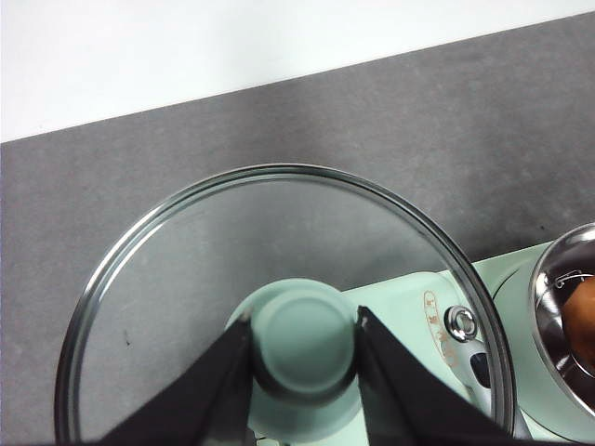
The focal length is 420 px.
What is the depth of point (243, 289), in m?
0.438
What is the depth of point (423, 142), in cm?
51.7
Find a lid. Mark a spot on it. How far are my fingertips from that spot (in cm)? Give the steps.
Where the fingertips would meet: pixel (307, 324), depth ≈ 12.3 cm
Lid: pixel (300, 243), depth ≈ 42.4 cm
Forward = object depth - fingertip depth = 42.4 - 12.3 = 30.1 cm
Right of the fingertips ≈ -0.5 cm
Down from the fingertips ≈ -0.9 cm
Total distance = √(forward² + right² + down²) = √(30.1² + (-0.5)² + (-0.9)²) = 30.1 cm
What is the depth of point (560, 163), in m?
0.502
